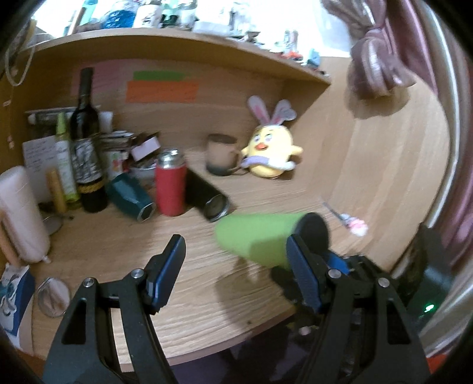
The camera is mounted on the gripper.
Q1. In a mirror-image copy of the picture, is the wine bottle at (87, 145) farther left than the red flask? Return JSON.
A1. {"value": "no"}

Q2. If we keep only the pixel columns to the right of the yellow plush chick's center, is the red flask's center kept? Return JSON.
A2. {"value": "no"}

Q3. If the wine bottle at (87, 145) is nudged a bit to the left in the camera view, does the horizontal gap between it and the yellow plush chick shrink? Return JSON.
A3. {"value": "no"}

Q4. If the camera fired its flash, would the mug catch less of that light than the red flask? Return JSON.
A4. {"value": "yes"}

